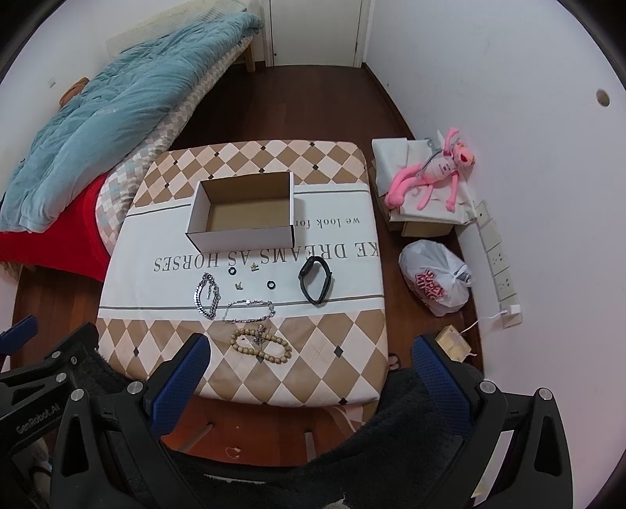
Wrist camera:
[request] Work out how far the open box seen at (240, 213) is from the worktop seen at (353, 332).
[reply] About 306 millimetres.
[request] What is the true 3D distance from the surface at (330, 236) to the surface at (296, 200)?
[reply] About 106 millimetres.
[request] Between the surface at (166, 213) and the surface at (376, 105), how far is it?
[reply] About 1652 millimetres.
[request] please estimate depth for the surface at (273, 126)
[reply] About 1277 millimetres.
